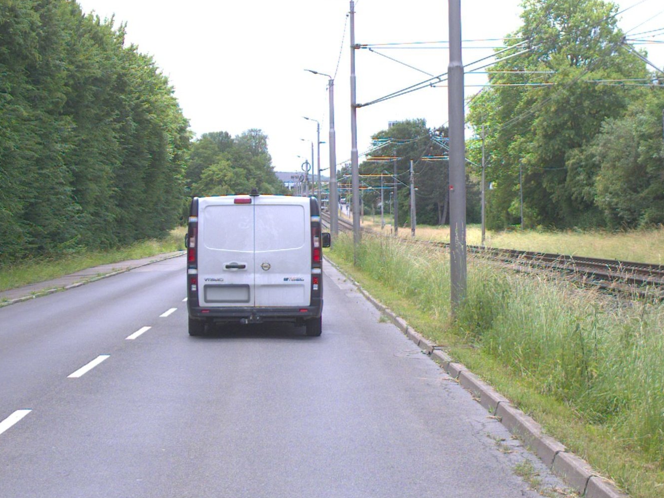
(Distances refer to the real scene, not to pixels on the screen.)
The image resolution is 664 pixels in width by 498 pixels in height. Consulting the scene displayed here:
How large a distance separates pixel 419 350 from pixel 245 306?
8.96ft

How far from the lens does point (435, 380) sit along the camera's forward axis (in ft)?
54.1

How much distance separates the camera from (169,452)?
11.0 m

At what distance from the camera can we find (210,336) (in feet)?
74.5

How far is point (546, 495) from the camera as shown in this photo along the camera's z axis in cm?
974

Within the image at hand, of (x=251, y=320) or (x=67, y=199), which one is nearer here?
(x=251, y=320)

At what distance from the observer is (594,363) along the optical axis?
1410cm

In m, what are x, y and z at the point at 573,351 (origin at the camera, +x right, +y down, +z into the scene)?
(2.06, 0.87, 14.63)

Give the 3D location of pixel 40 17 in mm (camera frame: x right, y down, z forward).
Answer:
(-9501, -7502, 55601)

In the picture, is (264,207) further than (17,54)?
No

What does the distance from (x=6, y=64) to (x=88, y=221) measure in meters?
20.9

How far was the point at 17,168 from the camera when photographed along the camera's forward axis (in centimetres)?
5190

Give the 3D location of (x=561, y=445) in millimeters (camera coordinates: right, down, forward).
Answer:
(1491, 1274, 11130)

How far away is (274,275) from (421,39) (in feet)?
109

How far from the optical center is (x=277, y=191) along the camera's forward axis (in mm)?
22624

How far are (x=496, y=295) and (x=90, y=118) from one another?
5426cm

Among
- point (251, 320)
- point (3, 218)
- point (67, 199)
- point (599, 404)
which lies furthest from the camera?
point (67, 199)

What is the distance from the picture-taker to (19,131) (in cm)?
5670

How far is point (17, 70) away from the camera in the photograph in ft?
170

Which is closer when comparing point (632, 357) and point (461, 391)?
point (632, 357)

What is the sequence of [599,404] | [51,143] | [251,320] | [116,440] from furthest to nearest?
[51,143] → [251,320] → [599,404] → [116,440]

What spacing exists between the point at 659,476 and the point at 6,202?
44994 millimetres

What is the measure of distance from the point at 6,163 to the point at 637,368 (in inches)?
1764
